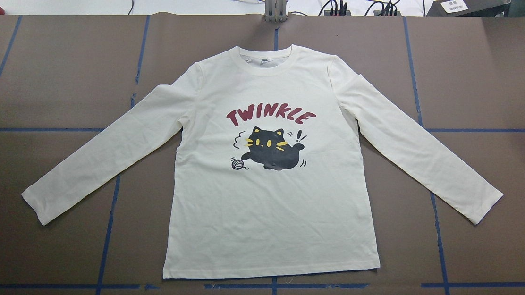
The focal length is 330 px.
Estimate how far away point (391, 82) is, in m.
0.963
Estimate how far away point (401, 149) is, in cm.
88.0
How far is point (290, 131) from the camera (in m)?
0.896
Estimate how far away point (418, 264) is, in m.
0.783
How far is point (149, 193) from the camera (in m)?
0.831
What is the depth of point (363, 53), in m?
0.993
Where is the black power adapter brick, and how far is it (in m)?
(486, 8), 1.123 m
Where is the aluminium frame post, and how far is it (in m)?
(275, 11), 0.993 m
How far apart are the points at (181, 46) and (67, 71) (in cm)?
33.2
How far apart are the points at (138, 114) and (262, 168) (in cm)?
37.8
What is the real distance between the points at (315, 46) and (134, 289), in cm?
81.8
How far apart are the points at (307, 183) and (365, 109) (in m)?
0.267
